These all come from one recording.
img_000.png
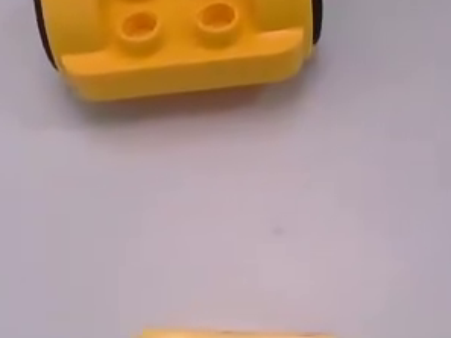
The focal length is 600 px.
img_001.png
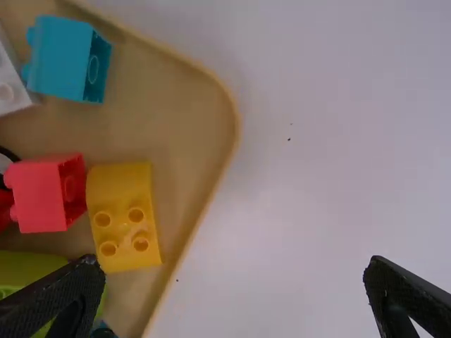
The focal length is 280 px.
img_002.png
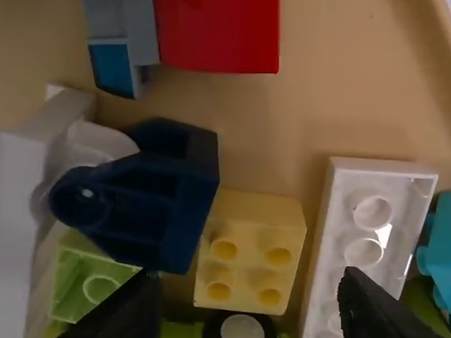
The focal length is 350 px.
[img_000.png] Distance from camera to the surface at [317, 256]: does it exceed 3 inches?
yep

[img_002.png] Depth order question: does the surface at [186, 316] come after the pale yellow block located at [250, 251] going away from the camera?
yep

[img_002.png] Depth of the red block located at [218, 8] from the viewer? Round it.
3 inches.

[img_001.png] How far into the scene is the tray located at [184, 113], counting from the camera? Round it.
Somewhere near 6 inches.

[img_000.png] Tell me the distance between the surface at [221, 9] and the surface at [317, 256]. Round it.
Just about 2 inches.

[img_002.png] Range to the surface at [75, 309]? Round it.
I'd say 5 inches.

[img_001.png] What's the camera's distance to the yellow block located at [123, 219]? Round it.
Roughly 6 inches from the viewpoint.

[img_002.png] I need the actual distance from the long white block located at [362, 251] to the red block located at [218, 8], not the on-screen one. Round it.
I'd say 4 inches.

